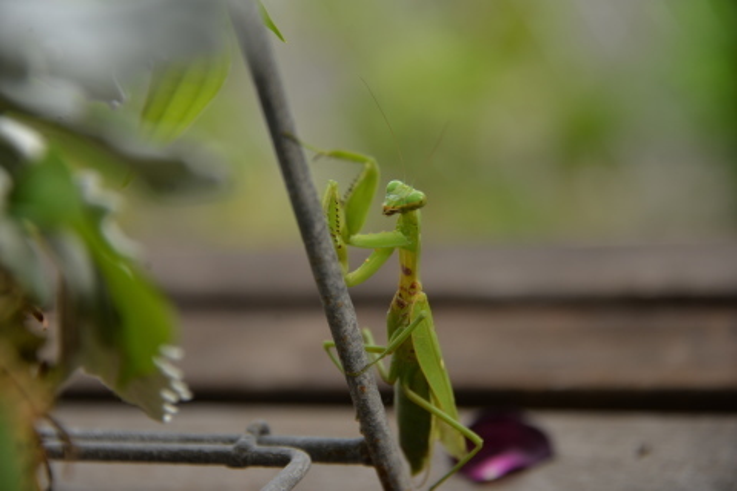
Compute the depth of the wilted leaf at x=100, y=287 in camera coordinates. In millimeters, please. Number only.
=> 226
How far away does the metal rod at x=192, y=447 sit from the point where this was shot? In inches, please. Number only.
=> 11.7
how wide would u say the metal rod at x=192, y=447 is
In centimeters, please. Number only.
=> 0.6
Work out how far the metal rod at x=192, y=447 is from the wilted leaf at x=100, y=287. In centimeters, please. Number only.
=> 8.1
